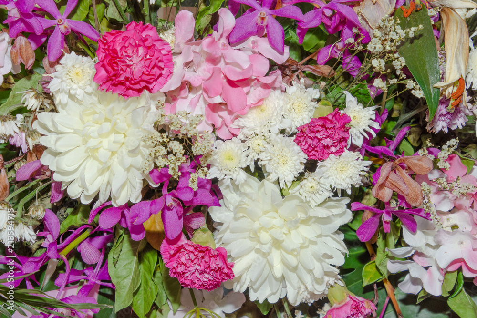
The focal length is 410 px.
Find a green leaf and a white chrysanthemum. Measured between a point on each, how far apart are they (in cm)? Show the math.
Green leaf: at (421, 55), depth ≈ 33.9 cm
White chrysanthemum: at (280, 241), depth ≈ 34.8 cm
Difference in the image plane ≈ 19.6 cm
Depth difference = 34.8 - 33.9 = 0.9 cm
Straight-line distance = √(difference in the image plane² + depth difference²) = √(19.6² + 0.9²) = 19.6 cm
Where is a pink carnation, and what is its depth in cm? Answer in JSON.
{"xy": [133, 61], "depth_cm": 31.8}
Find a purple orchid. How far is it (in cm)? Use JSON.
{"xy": [387, 219], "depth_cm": 36.0}
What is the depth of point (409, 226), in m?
0.365
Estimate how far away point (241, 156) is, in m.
0.340
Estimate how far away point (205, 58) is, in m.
0.342
